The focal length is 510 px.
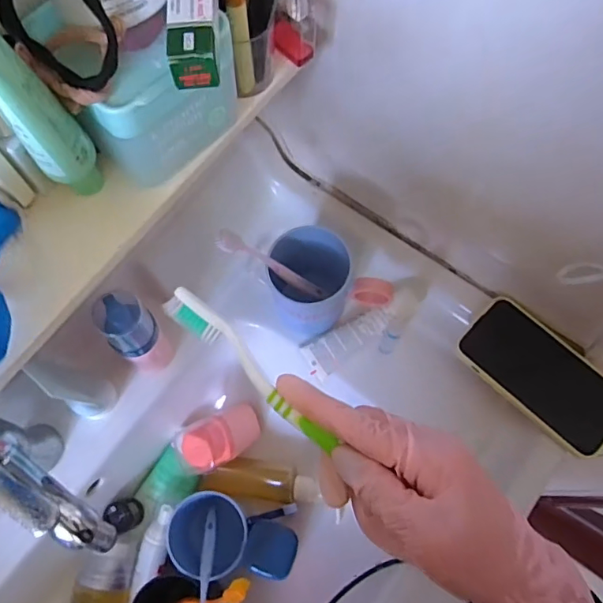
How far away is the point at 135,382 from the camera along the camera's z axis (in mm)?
528

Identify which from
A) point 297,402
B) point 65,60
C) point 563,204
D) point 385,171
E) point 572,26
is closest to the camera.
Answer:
point 297,402

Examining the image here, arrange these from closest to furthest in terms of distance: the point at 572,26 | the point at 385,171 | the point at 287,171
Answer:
the point at 572,26 < the point at 385,171 < the point at 287,171

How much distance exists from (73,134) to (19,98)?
0.054 m

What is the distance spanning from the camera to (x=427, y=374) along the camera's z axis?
1.763ft

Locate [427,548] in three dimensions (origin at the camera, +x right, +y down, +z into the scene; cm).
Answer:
(5.5, 10.8, 21.7)

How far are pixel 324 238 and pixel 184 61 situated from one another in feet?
0.769

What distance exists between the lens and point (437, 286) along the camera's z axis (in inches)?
21.67

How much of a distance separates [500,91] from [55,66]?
285 millimetres

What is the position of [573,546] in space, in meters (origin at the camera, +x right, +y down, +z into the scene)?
(0.621, 0.561, 1.148)

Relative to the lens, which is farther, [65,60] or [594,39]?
[594,39]

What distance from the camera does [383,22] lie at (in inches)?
14.56

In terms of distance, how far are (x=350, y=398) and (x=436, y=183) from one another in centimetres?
22.8

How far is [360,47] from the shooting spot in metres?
0.399

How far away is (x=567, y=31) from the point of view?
1.012 feet

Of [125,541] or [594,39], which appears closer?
[594,39]

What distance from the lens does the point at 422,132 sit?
1.411 ft

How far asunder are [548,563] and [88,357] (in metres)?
0.426

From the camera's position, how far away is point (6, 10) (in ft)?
0.881

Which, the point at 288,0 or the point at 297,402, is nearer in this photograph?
the point at 297,402

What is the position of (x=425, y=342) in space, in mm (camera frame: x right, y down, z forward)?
(130, 44, 540)

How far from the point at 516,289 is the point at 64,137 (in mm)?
419

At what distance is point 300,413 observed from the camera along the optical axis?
9.79 inches
